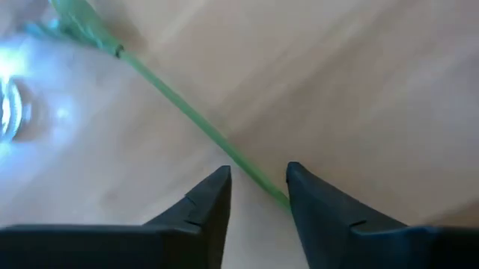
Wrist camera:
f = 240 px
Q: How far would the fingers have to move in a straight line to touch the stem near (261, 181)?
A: Around 15 millimetres.
